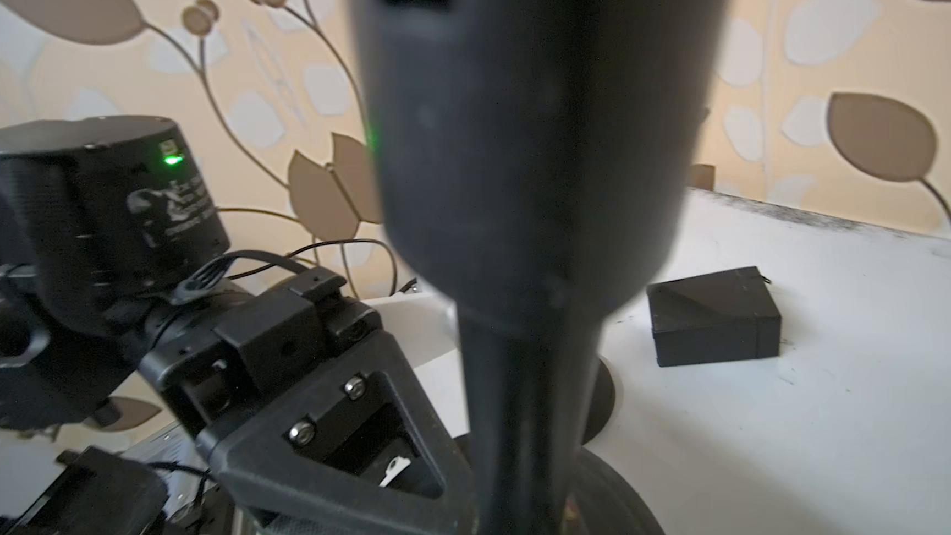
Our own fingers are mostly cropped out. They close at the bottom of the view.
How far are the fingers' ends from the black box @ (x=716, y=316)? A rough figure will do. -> It measures 294 mm.
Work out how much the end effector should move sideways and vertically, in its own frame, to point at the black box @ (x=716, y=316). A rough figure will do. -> It's 178 mm right and 66 mm down.
